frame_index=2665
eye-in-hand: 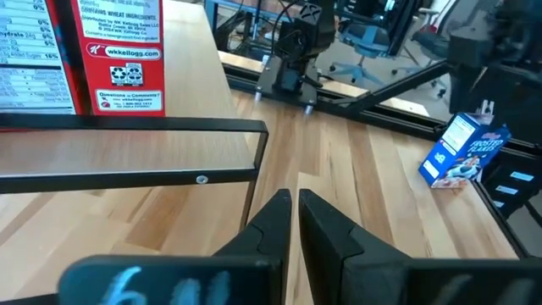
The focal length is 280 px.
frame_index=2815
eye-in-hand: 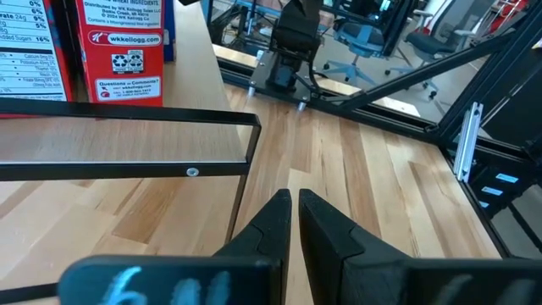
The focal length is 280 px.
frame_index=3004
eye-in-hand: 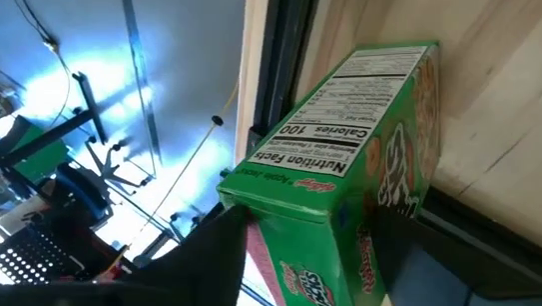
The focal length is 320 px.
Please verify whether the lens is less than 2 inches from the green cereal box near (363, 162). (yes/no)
No.
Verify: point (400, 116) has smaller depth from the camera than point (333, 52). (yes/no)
Yes.
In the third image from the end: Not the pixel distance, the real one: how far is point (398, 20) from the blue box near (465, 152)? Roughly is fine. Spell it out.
Ninety-nine inches.
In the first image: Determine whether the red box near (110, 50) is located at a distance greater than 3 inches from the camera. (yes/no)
Yes.
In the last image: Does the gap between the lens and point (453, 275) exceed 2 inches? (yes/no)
Yes.
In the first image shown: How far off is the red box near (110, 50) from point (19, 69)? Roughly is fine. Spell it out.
Two inches.
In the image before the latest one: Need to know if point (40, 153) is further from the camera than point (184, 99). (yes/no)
No.
